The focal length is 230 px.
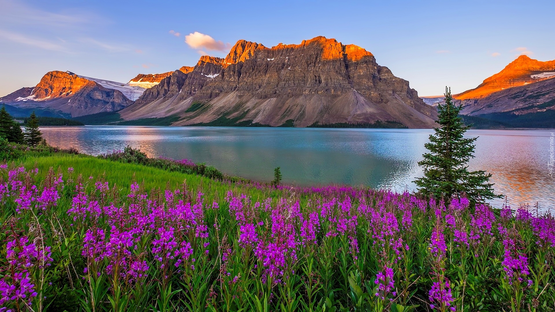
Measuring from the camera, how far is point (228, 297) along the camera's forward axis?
2.44 m

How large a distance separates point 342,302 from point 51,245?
164 inches

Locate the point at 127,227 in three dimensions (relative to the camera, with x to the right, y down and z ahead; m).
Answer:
(-2.63, 1.26, 4.08)

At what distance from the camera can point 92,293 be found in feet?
7.19

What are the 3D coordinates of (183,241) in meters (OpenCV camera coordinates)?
(-1.24, 1.13, 3.09)

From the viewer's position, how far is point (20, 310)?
1.67 m

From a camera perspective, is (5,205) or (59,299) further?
(5,205)

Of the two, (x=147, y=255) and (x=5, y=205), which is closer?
(x=147, y=255)

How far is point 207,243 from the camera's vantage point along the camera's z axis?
3445mm

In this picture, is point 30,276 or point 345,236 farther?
point 345,236

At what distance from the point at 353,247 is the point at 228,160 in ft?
135

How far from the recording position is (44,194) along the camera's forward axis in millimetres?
4535

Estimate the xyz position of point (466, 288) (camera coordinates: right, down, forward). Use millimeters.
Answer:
(2569, 1805, 3166)

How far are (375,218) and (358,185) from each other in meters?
23.3

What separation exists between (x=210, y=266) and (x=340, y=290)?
208 cm

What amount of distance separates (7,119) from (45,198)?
36.5m

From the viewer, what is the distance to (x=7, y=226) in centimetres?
355

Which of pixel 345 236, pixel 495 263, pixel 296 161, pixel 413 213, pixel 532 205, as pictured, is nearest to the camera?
pixel 495 263

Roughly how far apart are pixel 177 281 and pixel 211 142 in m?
76.5

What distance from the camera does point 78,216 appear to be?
411 cm

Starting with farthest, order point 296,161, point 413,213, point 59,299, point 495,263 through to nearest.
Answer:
point 296,161 → point 413,213 → point 495,263 → point 59,299

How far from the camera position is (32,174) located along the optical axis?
845 cm

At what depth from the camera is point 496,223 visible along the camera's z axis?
6488 millimetres
